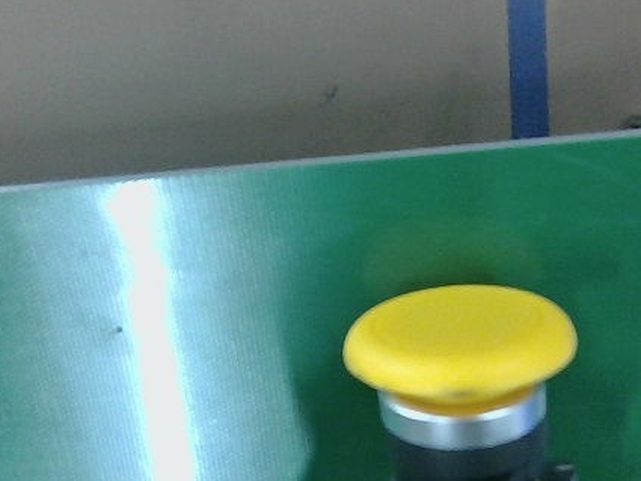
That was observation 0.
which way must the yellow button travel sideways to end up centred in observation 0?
Left
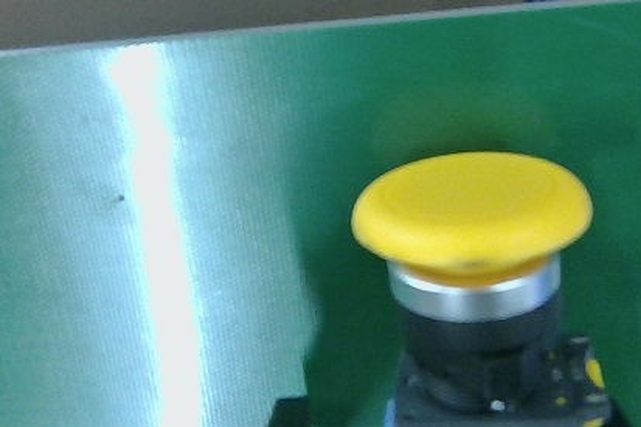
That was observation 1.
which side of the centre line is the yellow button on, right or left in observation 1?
Right
